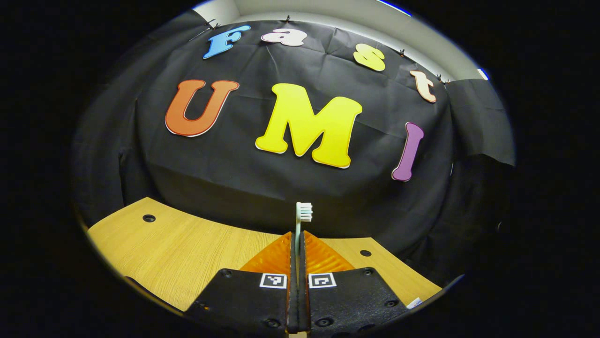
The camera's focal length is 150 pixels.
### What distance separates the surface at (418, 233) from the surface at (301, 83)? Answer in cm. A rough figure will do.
102

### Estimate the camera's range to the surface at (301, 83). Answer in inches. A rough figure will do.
18

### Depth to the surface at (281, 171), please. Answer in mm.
481

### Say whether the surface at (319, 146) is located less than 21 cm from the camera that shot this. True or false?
false

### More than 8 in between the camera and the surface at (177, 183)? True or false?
true

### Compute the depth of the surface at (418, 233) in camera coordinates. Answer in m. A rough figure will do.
0.59

